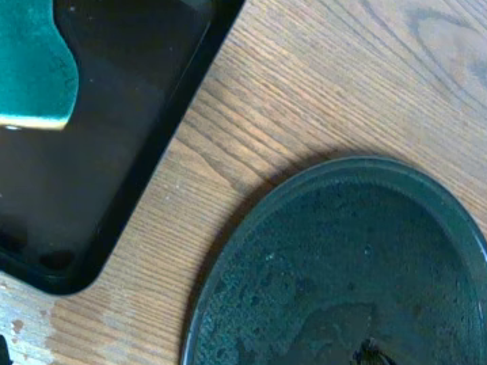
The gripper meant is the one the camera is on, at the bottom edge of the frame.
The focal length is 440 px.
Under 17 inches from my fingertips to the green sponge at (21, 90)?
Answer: yes
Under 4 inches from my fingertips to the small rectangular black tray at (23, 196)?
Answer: no
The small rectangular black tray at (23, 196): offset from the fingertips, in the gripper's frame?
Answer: left by 4.2 inches / down by 2.1 inches / forward by 7.7 inches
